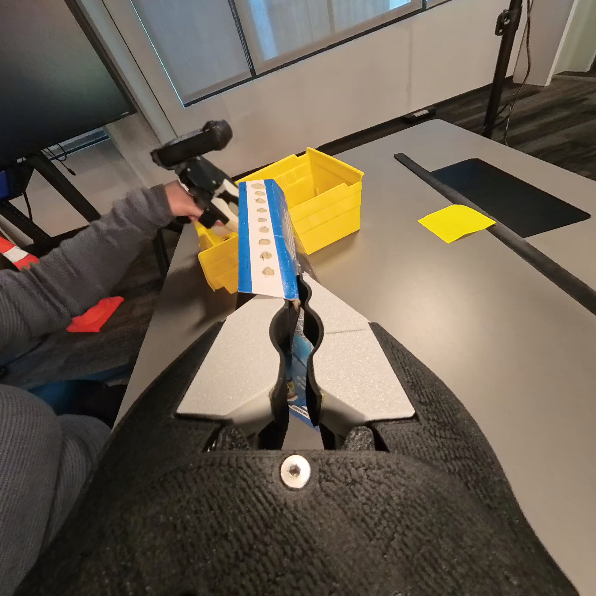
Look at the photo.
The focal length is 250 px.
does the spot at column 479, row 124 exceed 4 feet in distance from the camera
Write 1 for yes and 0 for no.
1
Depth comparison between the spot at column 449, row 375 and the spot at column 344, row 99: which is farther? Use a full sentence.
Of the pair the spot at column 449, row 375 and the spot at column 344, row 99, the one farther out is the spot at column 344, row 99.
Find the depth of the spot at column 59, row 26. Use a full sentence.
In this image, the depth of the spot at column 59, row 26 is roughly 3.1 feet.
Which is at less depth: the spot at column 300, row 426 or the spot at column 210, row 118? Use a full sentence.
When the spot at column 300, row 426 and the spot at column 210, row 118 are compared by distance to the camera, the closer is the spot at column 300, row 426.
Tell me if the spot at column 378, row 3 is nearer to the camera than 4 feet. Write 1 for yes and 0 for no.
0
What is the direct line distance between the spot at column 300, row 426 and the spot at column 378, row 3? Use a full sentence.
The distance from the spot at column 300, row 426 to the spot at column 378, row 3 is 10.6 feet.
